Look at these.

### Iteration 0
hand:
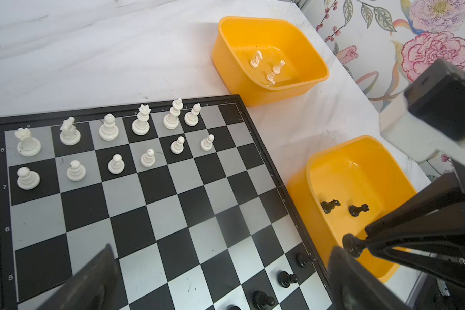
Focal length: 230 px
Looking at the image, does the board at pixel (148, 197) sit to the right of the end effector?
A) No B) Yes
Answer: A) No

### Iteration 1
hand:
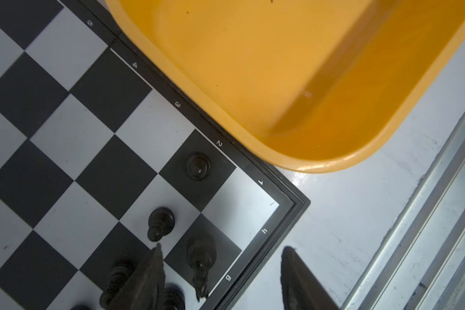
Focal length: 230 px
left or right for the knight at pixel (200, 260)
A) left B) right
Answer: A) left

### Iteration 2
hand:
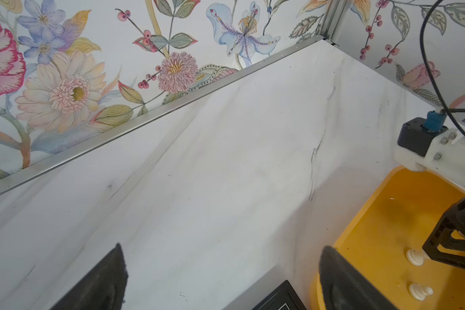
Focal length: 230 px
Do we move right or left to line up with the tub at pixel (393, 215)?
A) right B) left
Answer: A) right

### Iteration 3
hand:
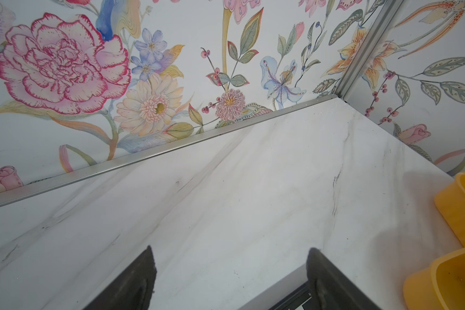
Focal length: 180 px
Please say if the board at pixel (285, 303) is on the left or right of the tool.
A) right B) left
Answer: A) right
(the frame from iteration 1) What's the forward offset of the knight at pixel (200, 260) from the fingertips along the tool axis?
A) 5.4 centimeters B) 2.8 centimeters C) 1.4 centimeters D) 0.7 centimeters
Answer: B) 2.8 centimeters
